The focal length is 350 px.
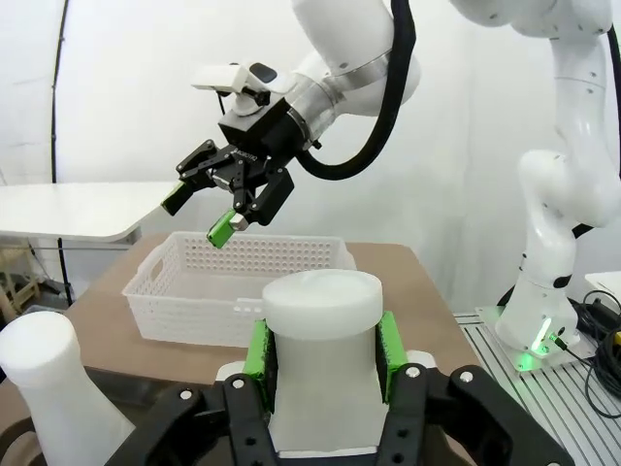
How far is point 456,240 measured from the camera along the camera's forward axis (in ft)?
4.840

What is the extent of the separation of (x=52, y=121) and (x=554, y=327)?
200.4 cm

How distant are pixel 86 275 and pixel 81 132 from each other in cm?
70.7

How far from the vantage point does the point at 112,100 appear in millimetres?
1259

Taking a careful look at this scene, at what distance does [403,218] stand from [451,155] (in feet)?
1.099

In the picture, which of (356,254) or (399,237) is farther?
(399,237)

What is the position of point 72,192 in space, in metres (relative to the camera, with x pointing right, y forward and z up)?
(-0.900, 1.113, 0.166)

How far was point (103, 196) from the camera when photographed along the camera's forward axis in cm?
105.5

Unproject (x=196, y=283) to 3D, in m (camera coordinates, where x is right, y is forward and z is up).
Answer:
(-0.190, 0.562, -0.079)

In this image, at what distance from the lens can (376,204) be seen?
55.80 inches

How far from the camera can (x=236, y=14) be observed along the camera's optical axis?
1.127 m

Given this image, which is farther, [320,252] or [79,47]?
[79,47]

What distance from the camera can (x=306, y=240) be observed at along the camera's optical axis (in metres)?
0.575

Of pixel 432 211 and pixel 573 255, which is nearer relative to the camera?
pixel 573 255

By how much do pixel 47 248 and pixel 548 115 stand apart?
263.3cm

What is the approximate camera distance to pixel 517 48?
3.695 ft

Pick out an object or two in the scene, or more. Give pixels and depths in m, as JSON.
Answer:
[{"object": "metal floor plate", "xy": [572, 387], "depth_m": 0.518}]

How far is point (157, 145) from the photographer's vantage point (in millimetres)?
1317
